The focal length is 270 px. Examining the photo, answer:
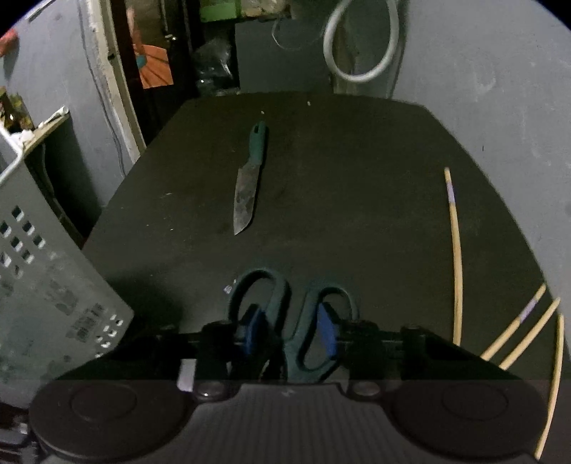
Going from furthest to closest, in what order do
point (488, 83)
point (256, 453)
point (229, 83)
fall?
point (229, 83)
point (488, 83)
point (256, 453)

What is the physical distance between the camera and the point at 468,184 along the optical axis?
0.268 m

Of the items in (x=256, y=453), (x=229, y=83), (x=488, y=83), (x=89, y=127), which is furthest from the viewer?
(x=229, y=83)

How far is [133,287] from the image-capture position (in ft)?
0.624

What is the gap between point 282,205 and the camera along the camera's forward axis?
0.799 feet

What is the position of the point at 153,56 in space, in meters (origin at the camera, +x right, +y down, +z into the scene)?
(-0.797, -1.127, 1.093)

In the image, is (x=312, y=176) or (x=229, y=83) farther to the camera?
(x=229, y=83)

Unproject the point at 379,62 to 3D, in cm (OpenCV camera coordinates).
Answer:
(23.5, -48.2, 53.3)

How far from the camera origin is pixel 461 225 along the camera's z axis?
8.86 inches

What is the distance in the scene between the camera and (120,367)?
5.8cm

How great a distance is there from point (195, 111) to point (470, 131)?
468 mm

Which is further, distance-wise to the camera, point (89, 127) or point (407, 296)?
point (89, 127)

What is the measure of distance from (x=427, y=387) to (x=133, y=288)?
213 millimetres

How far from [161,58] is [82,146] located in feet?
2.642

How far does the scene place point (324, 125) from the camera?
0.348 m

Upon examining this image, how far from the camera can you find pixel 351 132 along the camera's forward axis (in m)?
0.336

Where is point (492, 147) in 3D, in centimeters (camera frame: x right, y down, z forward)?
(28.3, -14.0, 26.9)

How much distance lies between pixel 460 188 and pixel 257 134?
263mm

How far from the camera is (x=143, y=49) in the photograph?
1049 millimetres

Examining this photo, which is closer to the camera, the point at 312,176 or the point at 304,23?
the point at 312,176

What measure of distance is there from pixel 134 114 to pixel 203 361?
3.223 ft

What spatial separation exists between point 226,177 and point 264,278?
5.35 inches

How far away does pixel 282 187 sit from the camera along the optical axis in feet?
0.852
